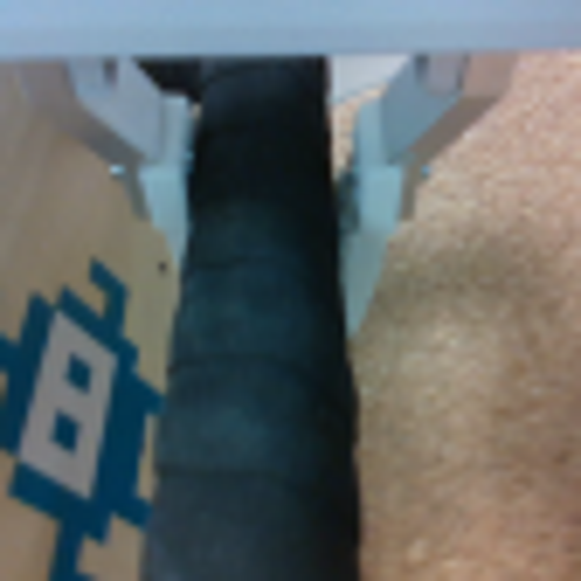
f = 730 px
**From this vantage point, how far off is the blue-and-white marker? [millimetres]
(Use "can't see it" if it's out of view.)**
~156 millimeters

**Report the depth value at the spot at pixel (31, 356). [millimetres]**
~150 millimeters

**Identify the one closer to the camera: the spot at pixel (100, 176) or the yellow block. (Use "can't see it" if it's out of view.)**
can't see it

